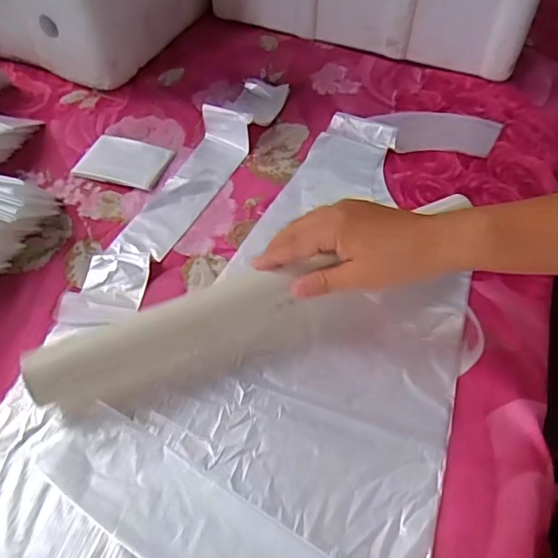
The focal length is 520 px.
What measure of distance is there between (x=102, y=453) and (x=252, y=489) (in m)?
0.10

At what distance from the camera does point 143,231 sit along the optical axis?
47.2 centimetres

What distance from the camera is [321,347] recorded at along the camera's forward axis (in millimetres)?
409

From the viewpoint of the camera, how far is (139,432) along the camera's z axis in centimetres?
36.0

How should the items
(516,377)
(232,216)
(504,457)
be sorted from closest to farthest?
(504,457), (516,377), (232,216)

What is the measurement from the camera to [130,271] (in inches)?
17.23

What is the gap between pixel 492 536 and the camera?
0.32 m

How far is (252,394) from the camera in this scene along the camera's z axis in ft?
1.24

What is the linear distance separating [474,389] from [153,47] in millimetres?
525

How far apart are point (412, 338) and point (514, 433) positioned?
0.10 meters

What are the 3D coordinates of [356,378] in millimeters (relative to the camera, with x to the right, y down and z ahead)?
(58, 75, 392)

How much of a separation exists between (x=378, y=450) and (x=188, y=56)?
508 mm

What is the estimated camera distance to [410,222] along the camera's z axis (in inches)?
13.68

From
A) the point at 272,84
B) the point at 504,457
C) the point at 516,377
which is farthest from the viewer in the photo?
the point at 272,84

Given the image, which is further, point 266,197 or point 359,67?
point 359,67

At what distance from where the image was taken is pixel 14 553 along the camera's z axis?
0.32m

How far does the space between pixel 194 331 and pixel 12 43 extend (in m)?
0.46

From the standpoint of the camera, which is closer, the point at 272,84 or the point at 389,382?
the point at 389,382

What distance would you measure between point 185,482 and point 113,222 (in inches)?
9.77

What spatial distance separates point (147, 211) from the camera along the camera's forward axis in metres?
0.49

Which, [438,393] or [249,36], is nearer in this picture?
[438,393]

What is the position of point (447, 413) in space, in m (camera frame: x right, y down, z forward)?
(0.119, 0.095, 0.370)

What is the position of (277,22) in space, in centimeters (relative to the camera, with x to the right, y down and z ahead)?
(-0.1, -32.0, 65.4)
